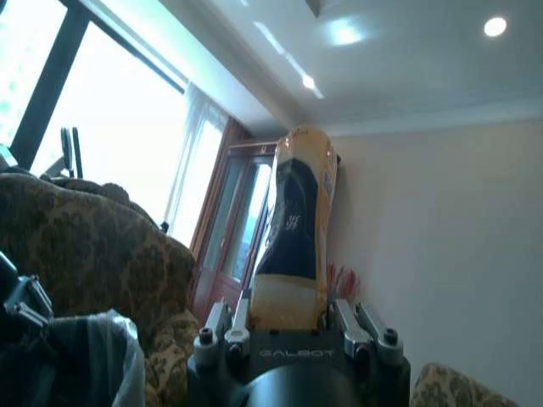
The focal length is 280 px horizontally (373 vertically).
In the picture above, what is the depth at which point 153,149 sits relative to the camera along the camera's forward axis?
2880 millimetres

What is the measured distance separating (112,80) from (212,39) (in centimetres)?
124.1

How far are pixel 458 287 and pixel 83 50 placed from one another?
3.28 meters

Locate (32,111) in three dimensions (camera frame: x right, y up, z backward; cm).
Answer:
(-208.7, 60.6, -234.9)

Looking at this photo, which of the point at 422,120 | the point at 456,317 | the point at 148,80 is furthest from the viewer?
the point at 148,80

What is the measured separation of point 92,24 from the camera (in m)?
2.57

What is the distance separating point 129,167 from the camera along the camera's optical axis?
9.092ft

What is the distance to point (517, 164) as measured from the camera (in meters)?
1.38

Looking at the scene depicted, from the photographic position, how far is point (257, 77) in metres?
2.37

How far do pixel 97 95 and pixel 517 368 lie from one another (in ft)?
11.07

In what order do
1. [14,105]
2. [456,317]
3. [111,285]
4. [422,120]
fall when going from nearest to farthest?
[111,285] < [456,317] < [422,120] < [14,105]

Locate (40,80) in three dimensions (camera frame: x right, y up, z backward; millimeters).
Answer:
(-2042, 817, -2375)

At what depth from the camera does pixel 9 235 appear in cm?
83.7

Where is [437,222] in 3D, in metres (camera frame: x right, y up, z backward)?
(0.936, -0.074, -1.560)

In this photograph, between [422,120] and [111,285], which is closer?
[111,285]

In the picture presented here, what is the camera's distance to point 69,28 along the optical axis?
249.3 cm

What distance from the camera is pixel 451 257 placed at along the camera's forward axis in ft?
4.77

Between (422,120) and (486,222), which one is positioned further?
(422,120)

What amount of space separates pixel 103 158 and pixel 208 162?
1008 mm

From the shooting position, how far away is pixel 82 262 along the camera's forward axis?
0.94m

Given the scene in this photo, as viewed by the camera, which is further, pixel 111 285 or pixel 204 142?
pixel 204 142

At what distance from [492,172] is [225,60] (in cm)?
189.5

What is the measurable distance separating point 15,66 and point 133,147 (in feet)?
3.25
